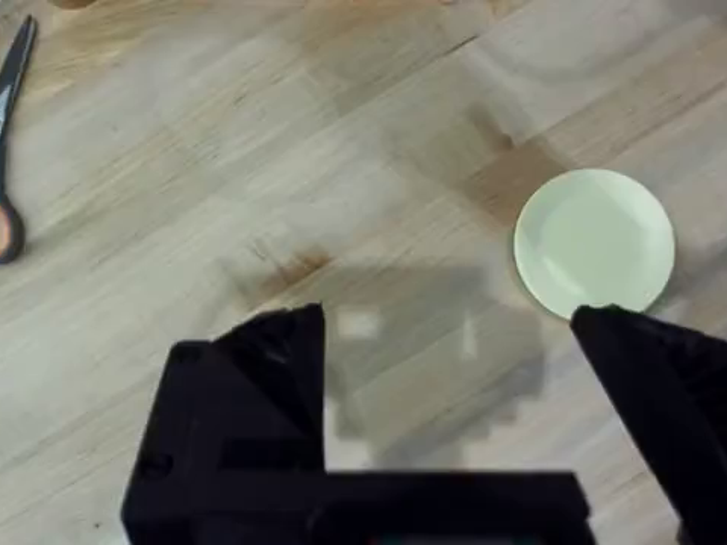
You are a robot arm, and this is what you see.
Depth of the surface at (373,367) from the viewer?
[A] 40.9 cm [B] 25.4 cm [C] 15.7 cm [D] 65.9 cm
A
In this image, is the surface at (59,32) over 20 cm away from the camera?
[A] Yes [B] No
A
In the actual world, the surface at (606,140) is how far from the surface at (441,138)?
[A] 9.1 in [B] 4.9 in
B
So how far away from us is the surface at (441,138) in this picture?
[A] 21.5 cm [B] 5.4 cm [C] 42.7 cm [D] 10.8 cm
C
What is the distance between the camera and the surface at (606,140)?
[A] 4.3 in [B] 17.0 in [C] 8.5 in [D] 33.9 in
B
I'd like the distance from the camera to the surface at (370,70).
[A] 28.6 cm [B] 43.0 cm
B
